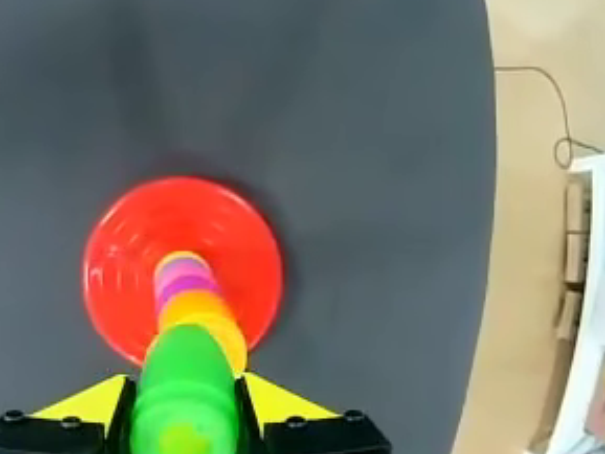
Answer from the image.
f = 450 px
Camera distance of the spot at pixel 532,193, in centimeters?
That's 133.6 cm.
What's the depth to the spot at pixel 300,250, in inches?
15.8 in from the camera.
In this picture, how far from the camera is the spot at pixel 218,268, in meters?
The camera is 0.359 m from the spot at pixel 218,268.
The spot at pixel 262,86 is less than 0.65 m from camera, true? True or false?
True
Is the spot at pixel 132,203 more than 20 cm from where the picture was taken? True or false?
True
